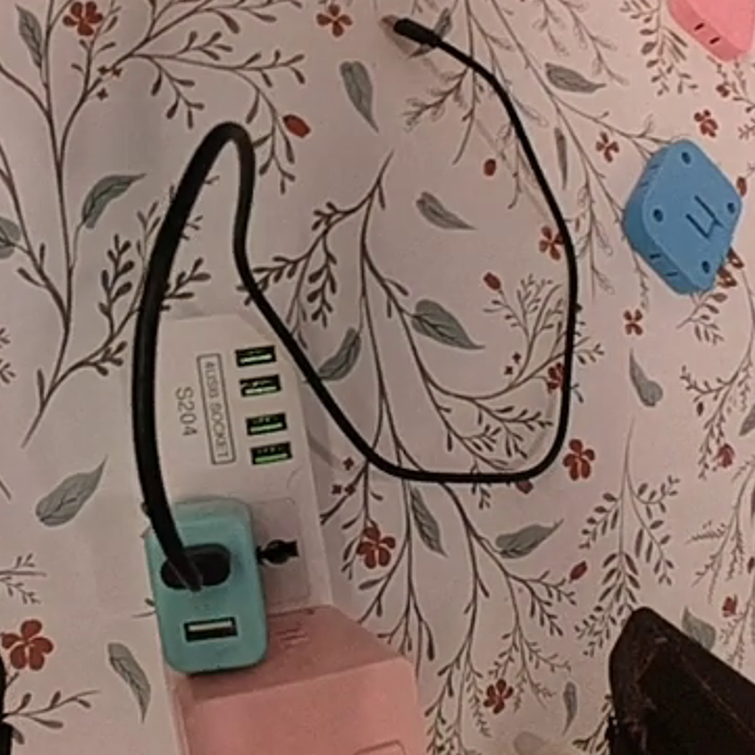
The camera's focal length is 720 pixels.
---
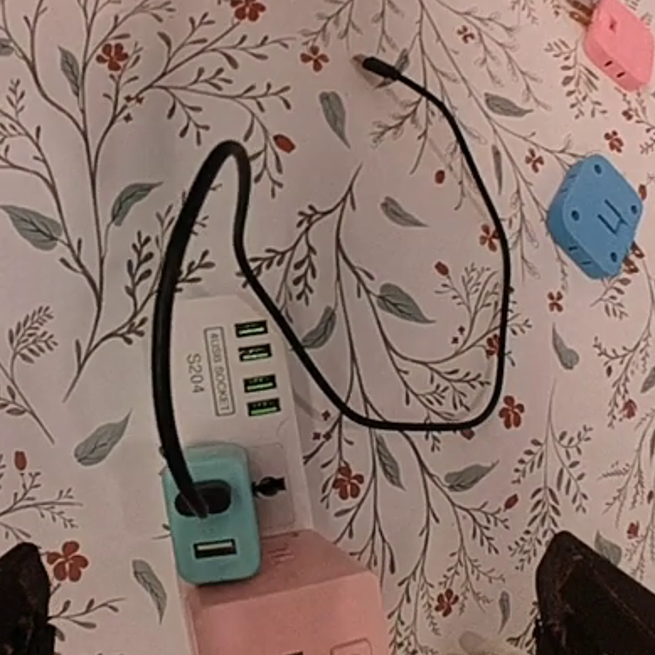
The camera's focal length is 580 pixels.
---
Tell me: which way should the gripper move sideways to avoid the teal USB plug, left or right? right
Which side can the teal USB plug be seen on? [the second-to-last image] left
